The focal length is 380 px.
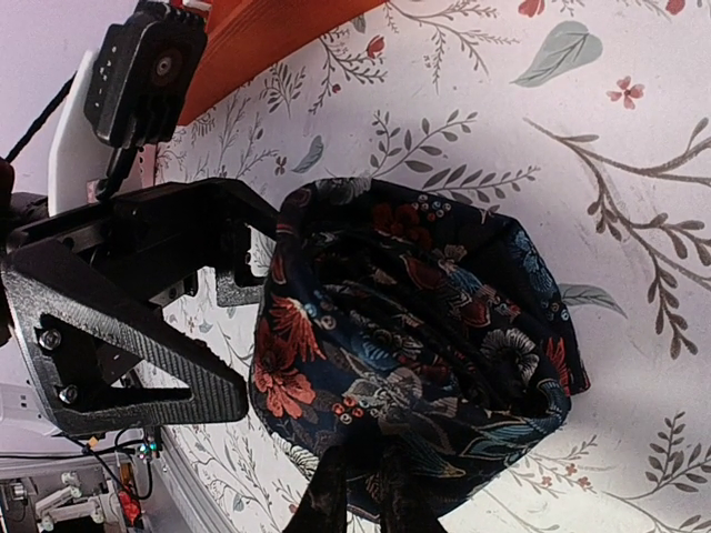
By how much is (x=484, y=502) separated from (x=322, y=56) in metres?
0.226

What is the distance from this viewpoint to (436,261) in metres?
0.109

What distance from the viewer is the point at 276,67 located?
223 millimetres

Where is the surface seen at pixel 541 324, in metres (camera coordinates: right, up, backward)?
(0.052, -0.017, -0.098)

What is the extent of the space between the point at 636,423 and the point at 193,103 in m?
0.356

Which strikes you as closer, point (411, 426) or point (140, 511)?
point (411, 426)

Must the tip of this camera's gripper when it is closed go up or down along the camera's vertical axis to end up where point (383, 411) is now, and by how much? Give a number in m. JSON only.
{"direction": "up", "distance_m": 0.017}

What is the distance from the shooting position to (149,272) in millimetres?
149

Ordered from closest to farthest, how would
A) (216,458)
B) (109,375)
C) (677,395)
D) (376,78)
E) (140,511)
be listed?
(677,395), (109,375), (376,78), (216,458), (140,511)

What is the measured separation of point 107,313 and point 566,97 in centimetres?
14.7

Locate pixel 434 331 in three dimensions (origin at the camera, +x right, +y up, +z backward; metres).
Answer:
(0.021, -0.018, -0.099)

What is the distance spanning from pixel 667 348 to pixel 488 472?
6.1cm

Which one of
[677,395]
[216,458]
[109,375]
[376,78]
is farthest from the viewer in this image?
[216,458]

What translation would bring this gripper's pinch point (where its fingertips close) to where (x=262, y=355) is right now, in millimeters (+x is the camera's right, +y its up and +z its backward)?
(-28, 26, -11)

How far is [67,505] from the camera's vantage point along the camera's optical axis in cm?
84.8

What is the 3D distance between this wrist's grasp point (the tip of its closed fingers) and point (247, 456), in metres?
0.198

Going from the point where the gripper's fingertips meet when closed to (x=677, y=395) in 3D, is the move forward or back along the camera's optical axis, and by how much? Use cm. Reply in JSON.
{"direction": "back", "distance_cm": 1.8}

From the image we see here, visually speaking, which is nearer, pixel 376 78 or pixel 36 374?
pixel 36 374

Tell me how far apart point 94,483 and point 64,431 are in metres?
1.436

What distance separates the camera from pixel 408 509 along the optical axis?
0.205 feet

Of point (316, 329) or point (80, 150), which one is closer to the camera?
point (316, 329)

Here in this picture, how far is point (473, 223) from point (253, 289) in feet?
0.395

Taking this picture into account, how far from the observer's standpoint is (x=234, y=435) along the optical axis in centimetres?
26.1

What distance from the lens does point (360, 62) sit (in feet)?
0.546

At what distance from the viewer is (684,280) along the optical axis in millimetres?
76

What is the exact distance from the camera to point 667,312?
0.262 feet

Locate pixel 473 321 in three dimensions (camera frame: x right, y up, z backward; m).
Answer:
(0.032, -0.016, -0.102)
